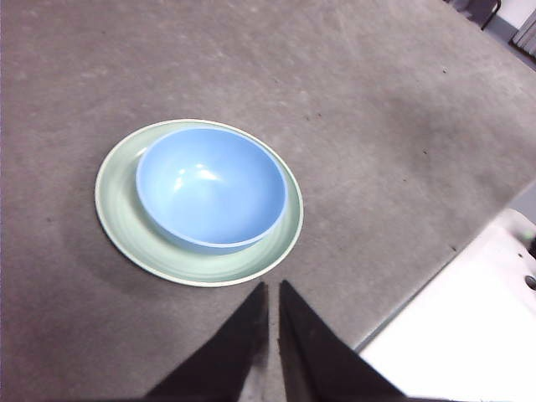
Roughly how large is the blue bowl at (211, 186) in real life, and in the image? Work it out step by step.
Physical span ≈ 14.1 cm
Edges: (137, 190), (286, 190)
Span in the image = 286 - 137 = 149 px
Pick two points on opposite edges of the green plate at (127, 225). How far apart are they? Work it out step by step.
Physical span ≈ 20.3 cm
Edges: (95, 183), (301, 222)
Span in the image = √((301 - 95)² + (222 - 183)²) = 210 px
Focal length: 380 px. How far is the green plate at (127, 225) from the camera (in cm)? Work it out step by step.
Depth = focal length · physical span / span in the image = 380 · 20.3 / 210 = 36.7 cm
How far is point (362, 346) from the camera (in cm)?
35.7
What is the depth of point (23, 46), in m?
0.457
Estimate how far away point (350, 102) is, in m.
0.585
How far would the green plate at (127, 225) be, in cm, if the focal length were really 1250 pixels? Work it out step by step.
Depth = focal length · physical span / span in the image = 1250 · 20.3 / 210 = 120.8 cm
